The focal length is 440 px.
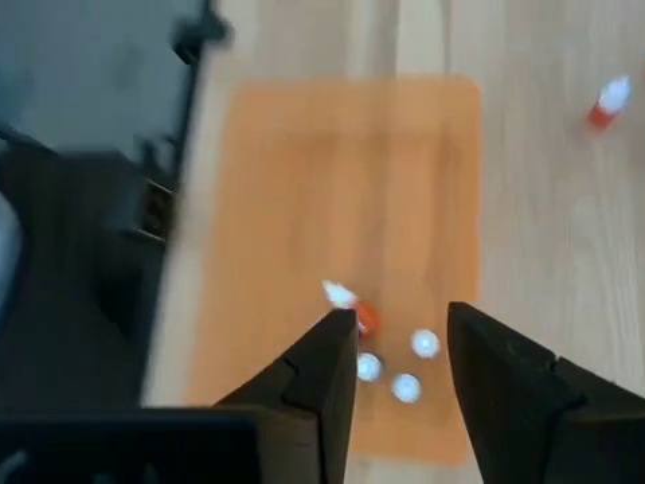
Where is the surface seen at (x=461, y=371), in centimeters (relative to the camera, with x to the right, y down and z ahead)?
(3.0, 2.8, 9.1)

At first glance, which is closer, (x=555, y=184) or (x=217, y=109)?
(x=555, y=184)

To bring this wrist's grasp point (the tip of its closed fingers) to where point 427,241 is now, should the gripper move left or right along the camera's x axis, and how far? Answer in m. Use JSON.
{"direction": "right", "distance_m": 0.061}

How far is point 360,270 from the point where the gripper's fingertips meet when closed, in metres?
0.226

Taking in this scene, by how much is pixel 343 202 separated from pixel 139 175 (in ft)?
0.525

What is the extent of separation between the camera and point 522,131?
33.7 centimetres

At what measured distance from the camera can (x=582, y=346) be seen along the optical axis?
11.22 inches

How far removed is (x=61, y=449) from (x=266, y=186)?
341mm

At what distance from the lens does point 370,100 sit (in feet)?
1.224

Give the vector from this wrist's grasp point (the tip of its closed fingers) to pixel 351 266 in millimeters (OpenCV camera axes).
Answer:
(2, 0, 228)

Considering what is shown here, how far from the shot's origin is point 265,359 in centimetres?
33.2

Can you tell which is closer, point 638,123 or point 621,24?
point 638,123

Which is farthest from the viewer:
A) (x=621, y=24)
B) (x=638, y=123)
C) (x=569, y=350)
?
(x=621, y=24)

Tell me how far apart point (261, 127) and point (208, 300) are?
0.511ft

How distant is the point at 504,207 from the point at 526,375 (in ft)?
0.929

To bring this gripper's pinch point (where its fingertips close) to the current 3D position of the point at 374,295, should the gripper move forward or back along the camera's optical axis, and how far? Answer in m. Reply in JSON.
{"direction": "forward", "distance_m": 0.219}

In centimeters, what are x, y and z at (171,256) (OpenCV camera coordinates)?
(-12.5, 1.2, 37.4)

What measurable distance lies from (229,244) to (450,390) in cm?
20.6

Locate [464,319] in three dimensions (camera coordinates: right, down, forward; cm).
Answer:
(3.0, 1.7, 9.1)

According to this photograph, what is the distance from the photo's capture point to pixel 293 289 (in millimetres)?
341

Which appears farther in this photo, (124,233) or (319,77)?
(319,77)

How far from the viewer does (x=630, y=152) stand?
31.1 centimetres

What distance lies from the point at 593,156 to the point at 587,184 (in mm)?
24

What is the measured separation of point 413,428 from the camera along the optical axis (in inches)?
11.66

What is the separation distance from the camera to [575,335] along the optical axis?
288 millimetres

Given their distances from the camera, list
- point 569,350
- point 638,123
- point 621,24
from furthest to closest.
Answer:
point 621,24 → point 638,123 → point 569,350

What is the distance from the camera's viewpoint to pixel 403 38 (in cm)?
38.7
